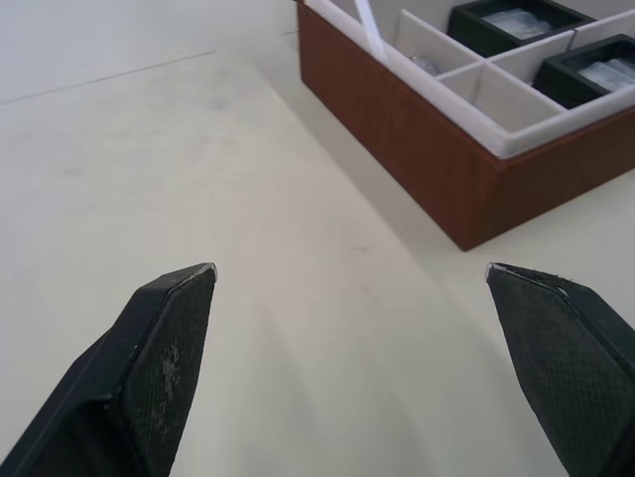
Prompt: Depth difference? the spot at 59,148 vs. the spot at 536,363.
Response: 15.5 centimeters.

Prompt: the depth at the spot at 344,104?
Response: 22.8 centimeters.

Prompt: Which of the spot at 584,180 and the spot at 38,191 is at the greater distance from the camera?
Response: The spot at 38,191.

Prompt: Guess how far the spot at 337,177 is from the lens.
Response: 21.1 centimeters.

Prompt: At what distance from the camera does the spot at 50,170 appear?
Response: 22.2 centimeters.

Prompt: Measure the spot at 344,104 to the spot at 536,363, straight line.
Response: 18.3 centimeters.

